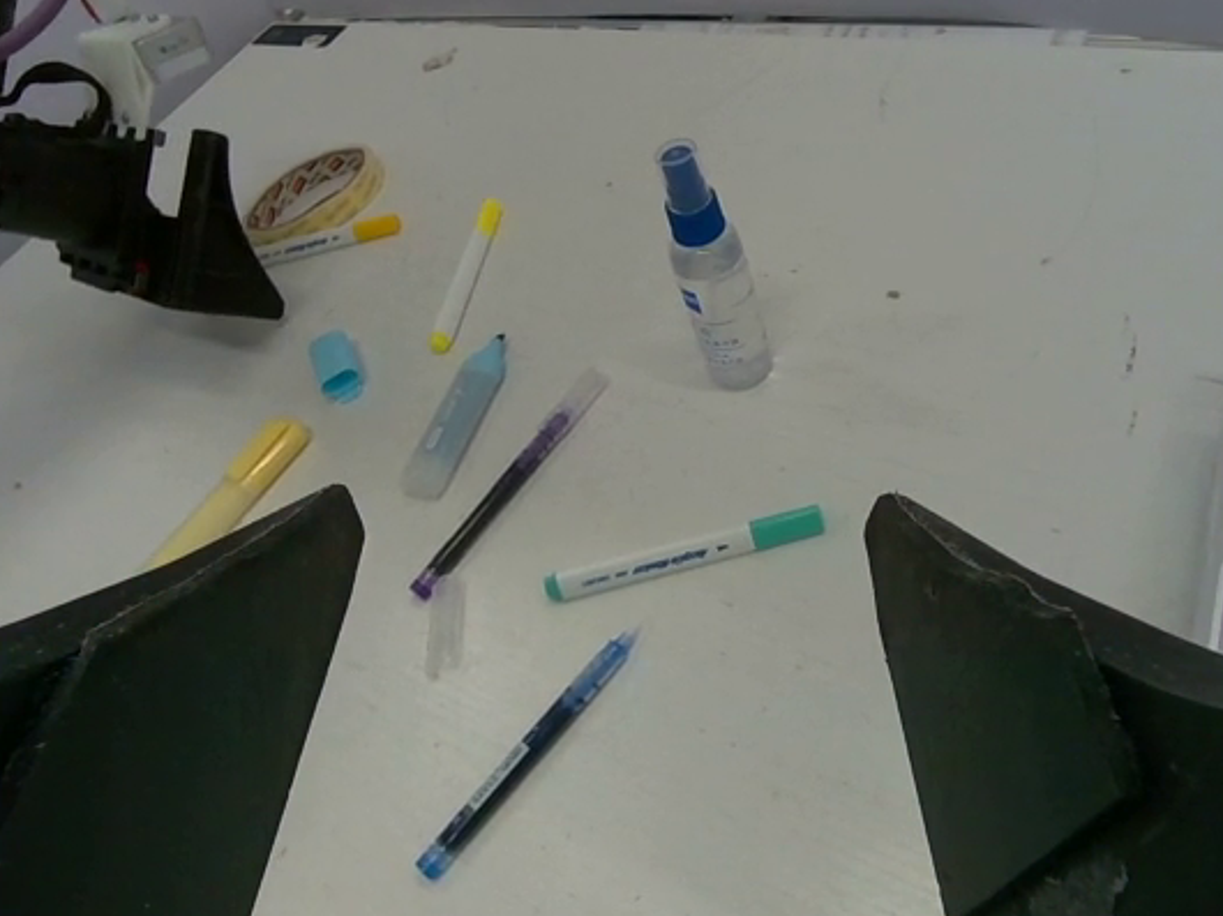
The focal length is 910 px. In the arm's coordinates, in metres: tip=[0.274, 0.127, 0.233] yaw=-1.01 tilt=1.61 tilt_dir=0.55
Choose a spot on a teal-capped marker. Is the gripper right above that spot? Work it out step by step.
Teal-capped marker: at (684, 557)
Going straight down, the gripper lands at: (801, 868)
Offset right in the image ~ -0.035 m
Offset up in the image ~ 0.123 m
Image right, in the arm's axes = (cos(yaw), sin(yaw)) = (cos(-1.01), sin(-1.01)) = (0.532, -0.847)
Image up, in the arm's axes = (-sin(yaw), cos(yaw)) = (0.847, 0.532)
Move = offset right * image right + offset up * image up = -0.035 * (0.532, -0.847) + 0.123 * (0.847, 0.532) = (0.086, 0.095) m
Target = tip + move = (0.274, 0.127) + (0.086, 0.095) = (0.360, 0.222) m
Length of the move = sqrt(0.086**2 + 0.095**2) = 0.128 m
Lined up (within 0.02 m)? 0.128 >= 0.02, so no
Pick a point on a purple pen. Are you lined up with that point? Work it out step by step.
Purple pen: at (506, 476)
Going straight down, the gripper lands at: (801, 868)
Offset right in the image ~ -0.121 m
Offset up in the image ~ 0.180 m
Image right, in the arm's axes = (cos(yaw), sin(yaw)) = (cos(-1.01), sin(-1.01)) = (0.532, -0.847)
Image up, in the arm's axes = (-sin(yaw), cos(yaw)) = (0.847, 0.532)
Move = offset right * image right + offset up * image up = -0.121 * (0.532, -0.847) + 0.180 * (0.847, 0.532) = (0.088, 0.198) m
Target = tip + move = (0.274, 0.127) + (0.088, 0.198) = (0.362, 0.325) m
Length of the move = sqrt(0.088**2 + 0.198**2) = 0.217 m
Lined up (within 0.02 m)? 0.217 >= 0.02, so no
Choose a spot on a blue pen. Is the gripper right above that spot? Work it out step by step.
Blue pen: at (527, 753)
Going straight down, the gripper lands at: (801, 868)
Offset right in the image ~ -0.100 m
Offset up in the image ~ 0.046 m
Image right, in the arm's axes = (cos(yaw), sin(yaw)) = (cos(-1.01), sin(-1.01)) = (0.532, -0.847)
Image up, in the arm's axes = (-sin(yaw), cos(yaw)) = (0.847, 0.532)
Move = offset right * image right + offset up * image up = -0.100 * (0.532, -0.847) + 0.046 * (0.847, 0.532) = (-0.014, 0.109) m
Target = tip + move = (0.274, 0.127) + (-0.014, 0.109) = (0.260, 0.236) m
Length of the move = sqrt((-0.014)**2 + 0.109**2) = 0.110 m
Lined up (within 0.02 m)? 0.110 >= 0.02, so no
